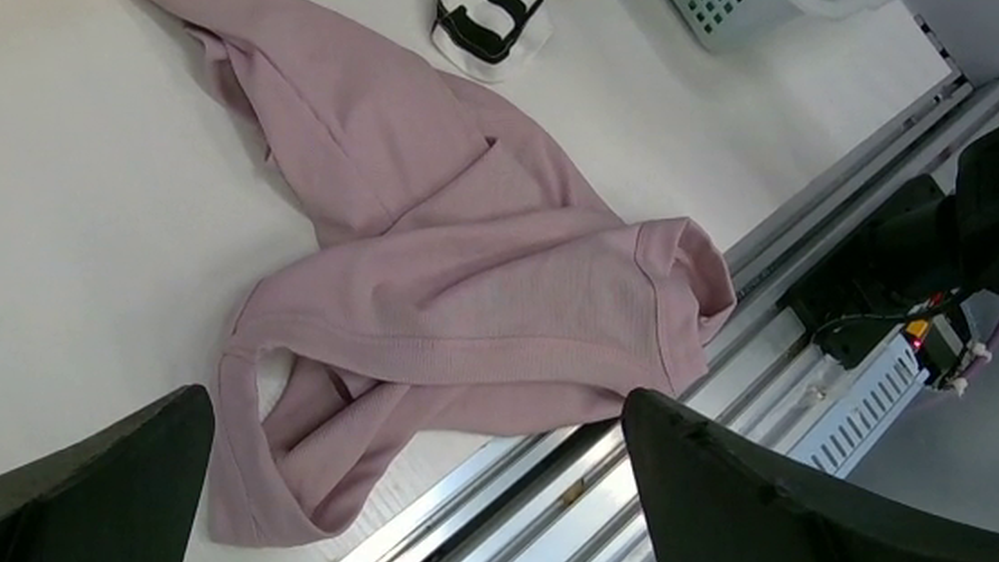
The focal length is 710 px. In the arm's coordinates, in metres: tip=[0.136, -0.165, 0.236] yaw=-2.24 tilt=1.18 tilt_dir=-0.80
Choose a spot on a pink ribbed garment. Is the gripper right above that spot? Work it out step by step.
Pink ribbed garment: pixel (476, 295)
Going straight down, the gripper lands at: (290, 469)
Error right in the picture ≈ 0.091 m
Error up in the picture ≈ 0.094 m
Picture right, in the arm's axes = (cos(yaw), sin(yaw)) = (cos(-2.24), sin(-2.24)) = (-0.620, -0.784)
Picture up, in the arm's axes = (-sin(yaw), cos(yaw)) = (0.784, -0.620)
Move = error right × picture right + error up × picture up = 0.091 × (-0.620, -0.784) + 0.094 × (0.784, -0.620) = (0.017, -0.130) m
New position = tip + move = (0.136, -0.165) + (0.017, -0.130) = (0.153, -0.295) m
Distance to move = √(0.017² + (-0.130)²) = 0.131 m
Lined up (within 0.02 m)? 0.131 ≥ 0.02, so no
